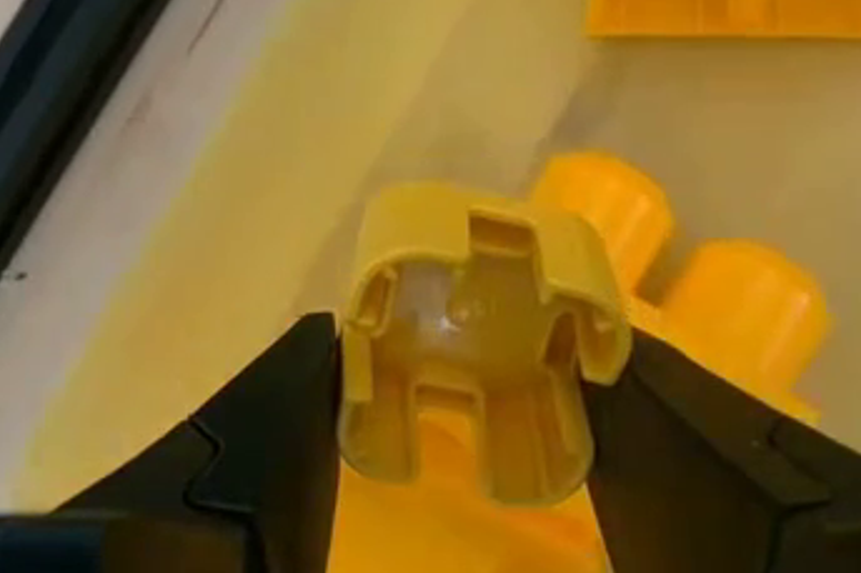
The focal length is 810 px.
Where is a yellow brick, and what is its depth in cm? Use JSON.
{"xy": [484, 351], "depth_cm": 9.8}
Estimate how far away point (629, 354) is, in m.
0.090
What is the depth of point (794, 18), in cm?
15.8
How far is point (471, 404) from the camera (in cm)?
10.0
